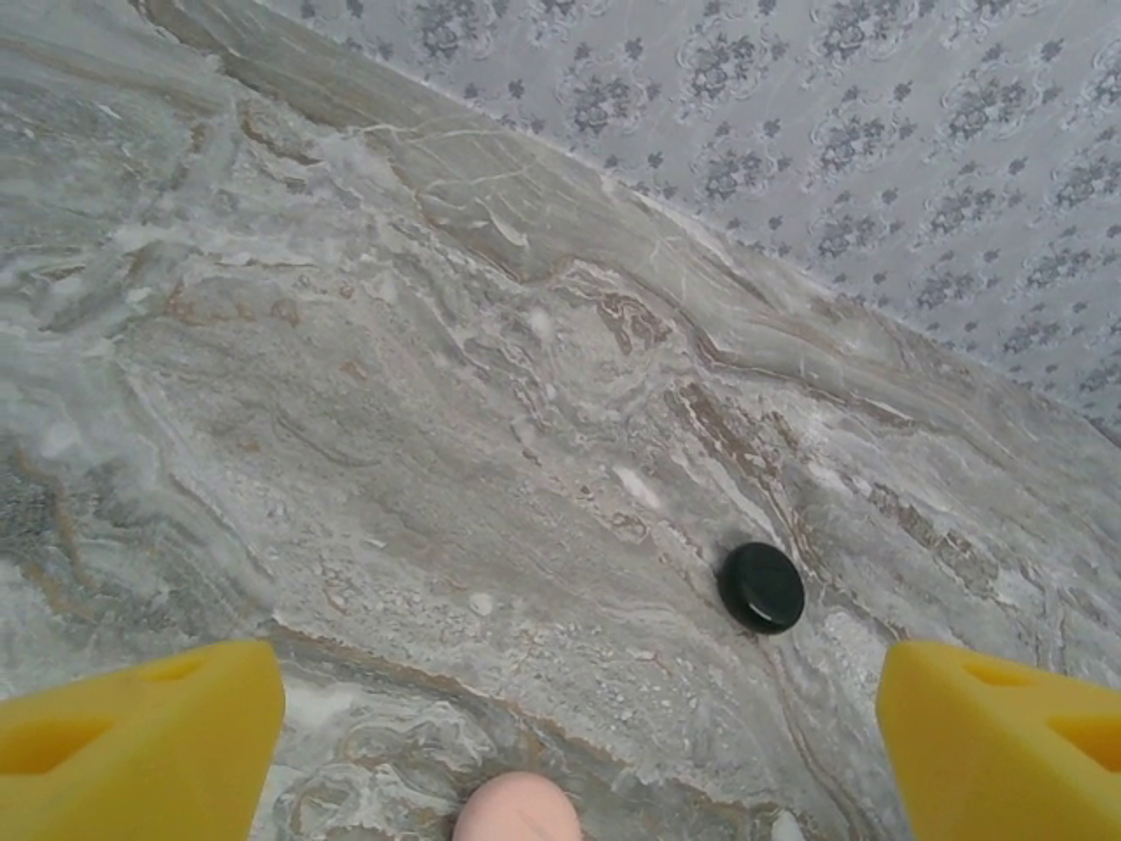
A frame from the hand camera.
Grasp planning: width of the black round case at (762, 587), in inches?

2.0 inches

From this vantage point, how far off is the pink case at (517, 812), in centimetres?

25.0 centimetres

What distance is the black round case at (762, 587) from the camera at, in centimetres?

35.7 centimetres

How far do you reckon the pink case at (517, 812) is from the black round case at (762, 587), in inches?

6.7 inches

